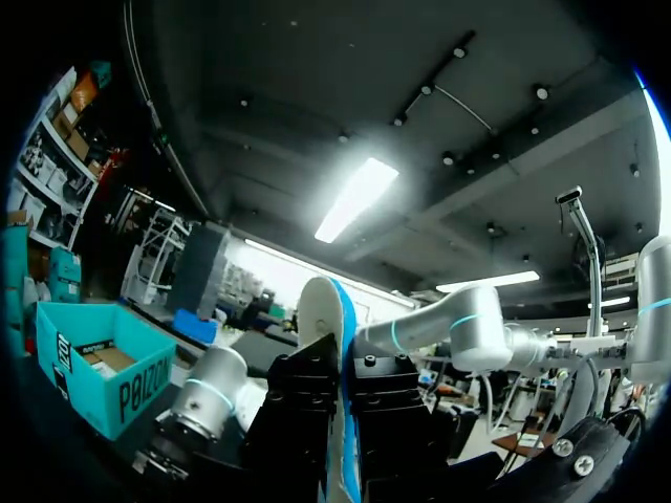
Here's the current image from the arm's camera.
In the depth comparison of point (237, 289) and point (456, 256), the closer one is point (456, 256).
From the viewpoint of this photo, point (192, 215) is 4.0 meters away.
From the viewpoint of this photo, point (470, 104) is 1.3 meters away.
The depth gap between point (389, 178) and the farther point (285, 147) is 0.8 meters.
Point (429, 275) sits 4.6 meters from the camera.
